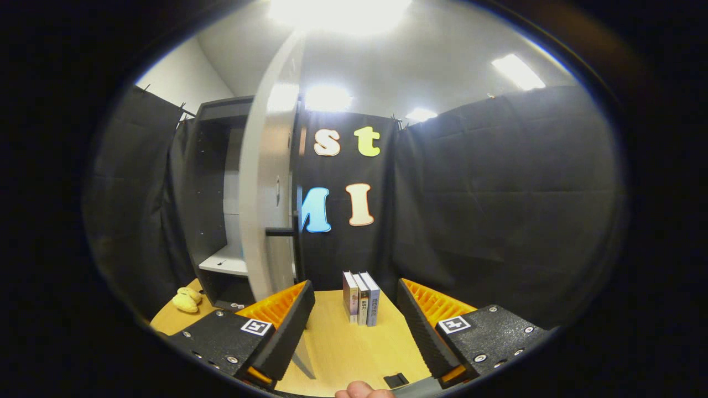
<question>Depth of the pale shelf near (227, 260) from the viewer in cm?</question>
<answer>46.0 centimetres.</answer>
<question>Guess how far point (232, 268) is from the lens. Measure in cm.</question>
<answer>41.9 centimetres.</answer>
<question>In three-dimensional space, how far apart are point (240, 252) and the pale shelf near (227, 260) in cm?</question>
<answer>10.2 centimetres.</answer>
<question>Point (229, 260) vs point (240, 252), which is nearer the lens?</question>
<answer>Point (229, 260).</answer>
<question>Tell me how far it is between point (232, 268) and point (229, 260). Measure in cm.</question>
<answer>6.9 centimetres.</answer>
